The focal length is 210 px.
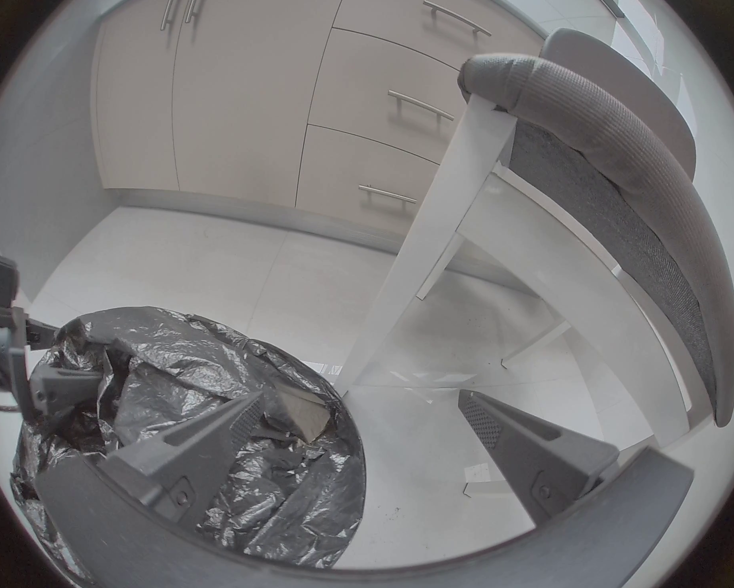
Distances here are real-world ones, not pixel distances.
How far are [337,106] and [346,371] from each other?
520mm

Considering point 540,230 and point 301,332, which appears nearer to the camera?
point 540,230

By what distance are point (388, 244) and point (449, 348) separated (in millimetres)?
390

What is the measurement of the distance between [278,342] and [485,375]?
1.729 feet

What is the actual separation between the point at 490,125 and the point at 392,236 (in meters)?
0.565

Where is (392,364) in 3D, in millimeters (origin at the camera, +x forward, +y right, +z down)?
(440, 56, 155)

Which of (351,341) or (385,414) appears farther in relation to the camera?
(351,341)

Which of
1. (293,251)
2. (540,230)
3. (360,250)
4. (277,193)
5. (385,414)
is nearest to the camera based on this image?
(540,230)

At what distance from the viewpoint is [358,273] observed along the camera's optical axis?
59.7 centimetres

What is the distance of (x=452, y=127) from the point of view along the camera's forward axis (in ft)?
1.223

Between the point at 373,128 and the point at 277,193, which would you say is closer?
the point at 373,128

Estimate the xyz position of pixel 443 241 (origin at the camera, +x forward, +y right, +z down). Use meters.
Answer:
(0.120, 0.047, -0.032)

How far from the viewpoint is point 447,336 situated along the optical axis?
0.542 meters

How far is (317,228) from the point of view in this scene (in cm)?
64.0

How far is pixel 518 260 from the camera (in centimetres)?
10.1

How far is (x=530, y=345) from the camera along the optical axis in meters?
0.448

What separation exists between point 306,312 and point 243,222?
412mm

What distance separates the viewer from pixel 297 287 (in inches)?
19.53

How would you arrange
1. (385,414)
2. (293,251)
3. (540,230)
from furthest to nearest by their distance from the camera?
(293,251) → (385,414) → (540,230)

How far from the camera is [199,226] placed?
52.0 cm

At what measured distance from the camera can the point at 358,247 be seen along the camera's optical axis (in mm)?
679

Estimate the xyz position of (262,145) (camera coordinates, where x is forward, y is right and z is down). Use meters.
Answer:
(0.391, -0.248, -0.356)

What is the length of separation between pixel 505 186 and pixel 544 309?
117.4cm
